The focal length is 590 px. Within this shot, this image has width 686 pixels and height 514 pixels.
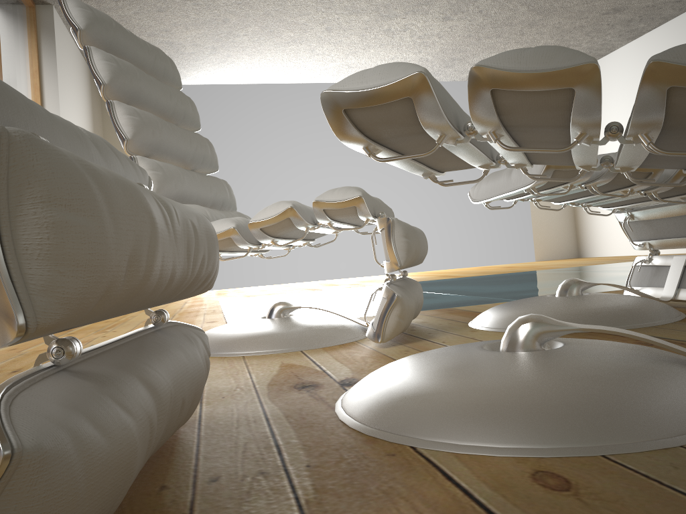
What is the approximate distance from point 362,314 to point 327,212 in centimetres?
94

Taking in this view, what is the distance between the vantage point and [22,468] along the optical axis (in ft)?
1.07

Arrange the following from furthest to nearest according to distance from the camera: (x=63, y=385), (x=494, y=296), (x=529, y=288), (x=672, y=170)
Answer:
(x=529, y=288), (x=494, y=296), (x=672, y=170), (x=63, y=385)

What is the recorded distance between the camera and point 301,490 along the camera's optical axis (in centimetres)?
54

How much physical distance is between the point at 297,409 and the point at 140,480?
285 mm

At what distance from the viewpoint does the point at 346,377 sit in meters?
1.06

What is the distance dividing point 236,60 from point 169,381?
6.18 meters

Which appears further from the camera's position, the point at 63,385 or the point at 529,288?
the point at 529,288

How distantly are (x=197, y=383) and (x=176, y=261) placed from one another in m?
0.21

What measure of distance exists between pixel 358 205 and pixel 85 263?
1049 mm

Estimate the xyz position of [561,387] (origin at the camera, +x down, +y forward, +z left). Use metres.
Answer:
(0.17, 0.66, -0.24)

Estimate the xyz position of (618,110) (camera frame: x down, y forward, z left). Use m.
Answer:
(-1.54, 7.10, -3.29)

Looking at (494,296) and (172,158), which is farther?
(494,296)

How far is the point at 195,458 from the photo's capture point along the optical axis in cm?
67

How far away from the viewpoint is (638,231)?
1831 millimetres

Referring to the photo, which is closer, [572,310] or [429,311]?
[572,310]

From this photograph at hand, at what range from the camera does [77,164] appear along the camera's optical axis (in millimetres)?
375

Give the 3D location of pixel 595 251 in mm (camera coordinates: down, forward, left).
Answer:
(157, 7700, -3270)

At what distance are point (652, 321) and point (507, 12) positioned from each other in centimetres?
496

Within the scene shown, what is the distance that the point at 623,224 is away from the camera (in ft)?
6.04

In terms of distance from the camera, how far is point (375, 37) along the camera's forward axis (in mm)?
6029

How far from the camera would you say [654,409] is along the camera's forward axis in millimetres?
619

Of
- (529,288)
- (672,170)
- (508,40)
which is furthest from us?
(508,40)
